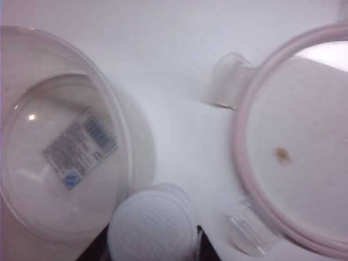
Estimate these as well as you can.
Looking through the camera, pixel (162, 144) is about 0.193 metres away.
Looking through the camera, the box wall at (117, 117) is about 0.197 metres away.
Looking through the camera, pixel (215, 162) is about 0.186 metres away.
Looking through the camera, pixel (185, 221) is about 0.085 metres away.
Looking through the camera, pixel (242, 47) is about 0.185 metres away.
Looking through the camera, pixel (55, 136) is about 0.209 metres away.
